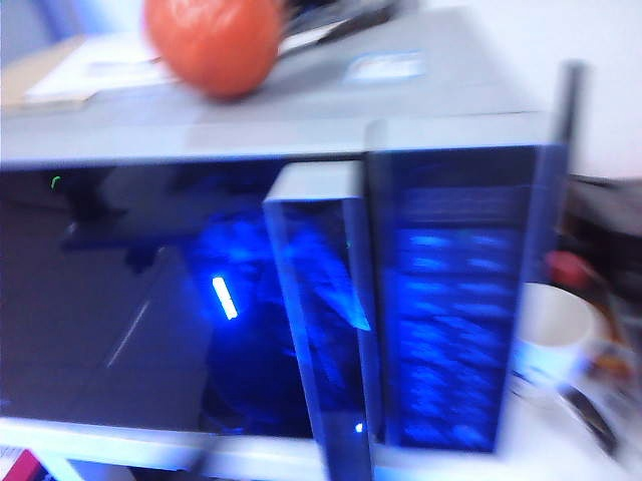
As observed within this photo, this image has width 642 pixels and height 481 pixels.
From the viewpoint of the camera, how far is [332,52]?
337 mm

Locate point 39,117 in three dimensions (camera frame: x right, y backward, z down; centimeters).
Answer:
(-17.2, -27.4, -7.3)

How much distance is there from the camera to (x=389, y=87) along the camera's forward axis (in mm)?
261

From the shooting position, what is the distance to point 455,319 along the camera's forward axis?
0.25 meters

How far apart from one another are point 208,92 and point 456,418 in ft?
0.81

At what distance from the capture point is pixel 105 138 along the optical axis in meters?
0.24

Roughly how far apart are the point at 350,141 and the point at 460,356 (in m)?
0.14

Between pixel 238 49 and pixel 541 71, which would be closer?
pixel 238 49

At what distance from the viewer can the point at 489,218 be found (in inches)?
8.24

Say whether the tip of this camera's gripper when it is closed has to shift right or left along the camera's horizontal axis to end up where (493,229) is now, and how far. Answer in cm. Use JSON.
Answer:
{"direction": "right", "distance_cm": 8.6}

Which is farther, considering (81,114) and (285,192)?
(81,114)

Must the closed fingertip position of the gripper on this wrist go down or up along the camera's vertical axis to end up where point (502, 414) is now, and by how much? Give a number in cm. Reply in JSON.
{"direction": "down", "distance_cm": 7.3}

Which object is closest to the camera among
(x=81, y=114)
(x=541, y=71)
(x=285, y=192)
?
(x=285, y=192)

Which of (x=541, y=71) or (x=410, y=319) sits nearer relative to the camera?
(x=410, y=319)

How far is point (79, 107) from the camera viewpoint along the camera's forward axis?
28.2 cm

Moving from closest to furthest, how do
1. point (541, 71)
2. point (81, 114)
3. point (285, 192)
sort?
point (285, 192), point (81, 114), point (541, 71)

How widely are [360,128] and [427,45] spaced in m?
0.15

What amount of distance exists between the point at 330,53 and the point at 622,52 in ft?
1.37

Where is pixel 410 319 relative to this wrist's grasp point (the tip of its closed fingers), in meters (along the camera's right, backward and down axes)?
(0.055, -0.153, 0.007)

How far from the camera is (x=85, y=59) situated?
384 millimetres

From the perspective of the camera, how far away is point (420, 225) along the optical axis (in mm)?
217

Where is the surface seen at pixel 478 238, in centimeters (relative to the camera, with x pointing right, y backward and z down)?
(7.2, -21.6, 0.0)

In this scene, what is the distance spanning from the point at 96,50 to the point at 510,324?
409 mm

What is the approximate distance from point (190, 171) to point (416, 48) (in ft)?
0.63

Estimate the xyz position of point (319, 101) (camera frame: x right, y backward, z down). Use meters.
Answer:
(-0.004, -0.254, -0.077)

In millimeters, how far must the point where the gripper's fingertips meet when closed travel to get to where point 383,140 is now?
142

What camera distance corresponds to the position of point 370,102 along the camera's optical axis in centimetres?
24.5
